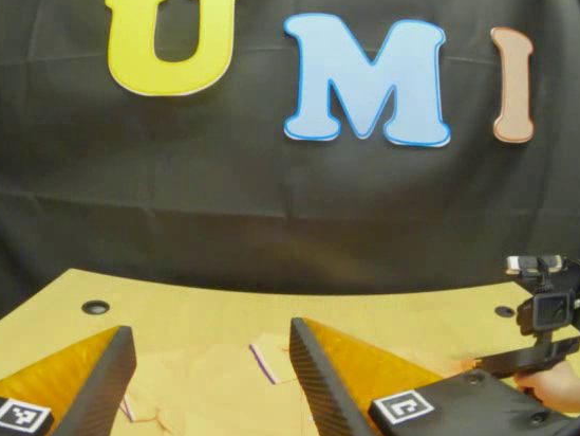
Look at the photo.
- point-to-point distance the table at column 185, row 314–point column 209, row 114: 48.0 cm
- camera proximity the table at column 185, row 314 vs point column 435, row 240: the table at column 185, row 314
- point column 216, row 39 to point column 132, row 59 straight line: 20.2 cm
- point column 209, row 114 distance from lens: 68.4 cm
